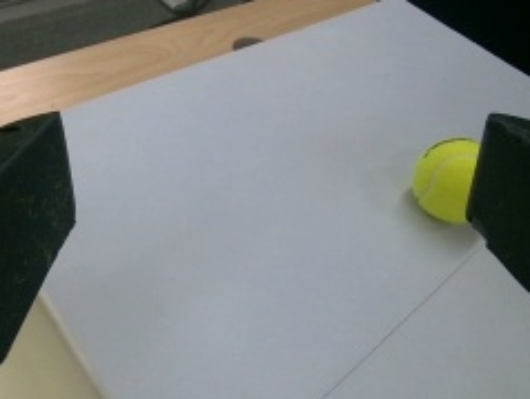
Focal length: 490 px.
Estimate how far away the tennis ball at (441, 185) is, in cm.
37.4
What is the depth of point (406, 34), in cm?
60.8
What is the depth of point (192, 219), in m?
0.351
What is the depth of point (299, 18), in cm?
62.9
